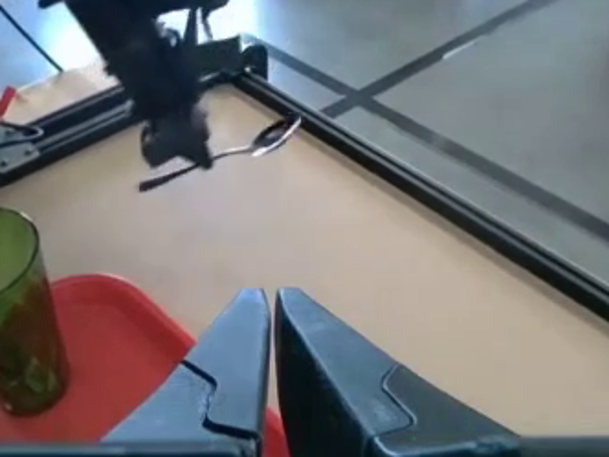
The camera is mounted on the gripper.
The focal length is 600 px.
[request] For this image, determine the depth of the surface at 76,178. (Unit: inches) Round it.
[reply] 28 inches
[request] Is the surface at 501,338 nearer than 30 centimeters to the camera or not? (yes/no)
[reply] No
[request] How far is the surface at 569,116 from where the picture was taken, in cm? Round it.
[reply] 264 centimeters
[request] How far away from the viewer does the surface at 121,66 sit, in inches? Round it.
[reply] 19 inches
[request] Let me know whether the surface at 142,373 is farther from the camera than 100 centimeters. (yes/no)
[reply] No
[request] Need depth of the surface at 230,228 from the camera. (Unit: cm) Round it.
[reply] 65 centimeters
